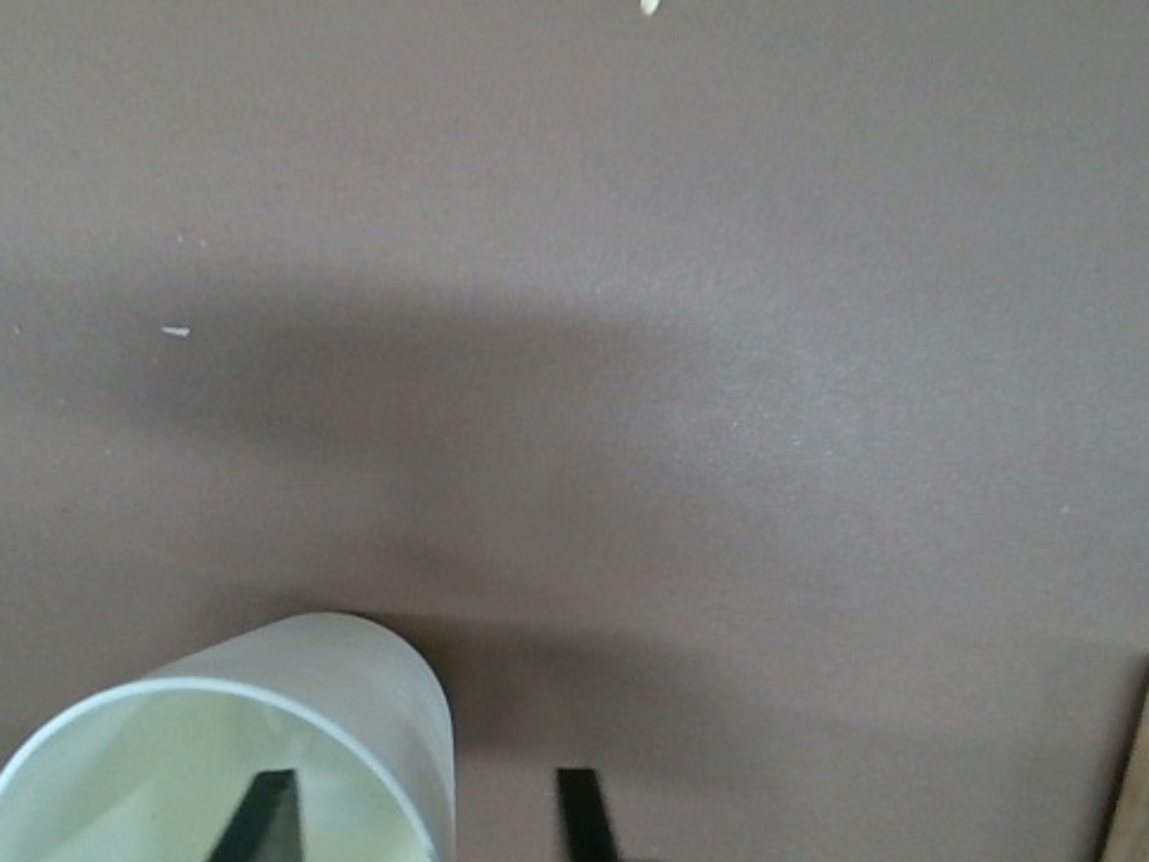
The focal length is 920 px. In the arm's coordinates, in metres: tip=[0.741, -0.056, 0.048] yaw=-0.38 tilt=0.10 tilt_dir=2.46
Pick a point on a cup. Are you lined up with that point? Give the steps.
Cup: at (343, 713)
Spot straight below the gripper: (443, 759)
Offset right in the picture ≈ -0.009 m
Offset up in the picture ≈ 0.026 m
Picture right, in the arm's axes = (cos(yaw), sin(yaw)) = (cos(-0.38), sin(-0.38)) = (0.929, -0.371)
Picture up, in the arm's axes = (-sin(yaw), cos(yaw)) = (0.371, 0.929)
Move = offset right × picture right + offset up × picture up = -0.009 × (0.929, -0.371) + 0.026 × (0.371, 0.929) = (0.001, 0.027) m
Goal = tip + move = (0.741, -0.056) + (0.001, 0.027) = (0.742, -0.029) m
Distance to move = √(0.001² + 0.027²) = 0.027 m
Lined up (within 0.02 m)? 0.027 ≥ 0.02, so no
